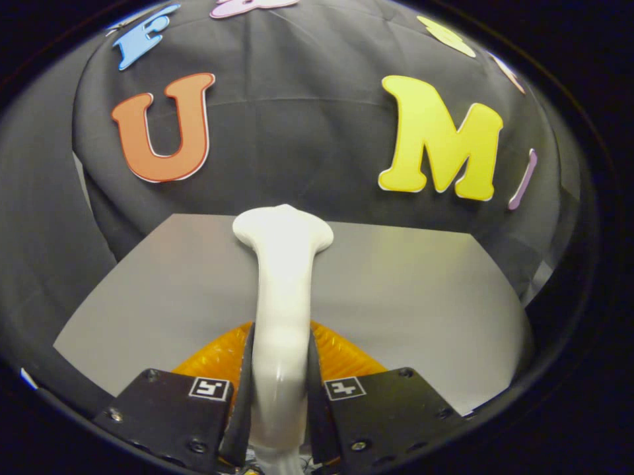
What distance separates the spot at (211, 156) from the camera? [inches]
14.4

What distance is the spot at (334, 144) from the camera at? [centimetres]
38.7

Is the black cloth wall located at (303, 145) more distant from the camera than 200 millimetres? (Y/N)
Y.

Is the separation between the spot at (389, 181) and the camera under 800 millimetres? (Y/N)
Y.

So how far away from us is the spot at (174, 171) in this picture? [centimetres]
36.3

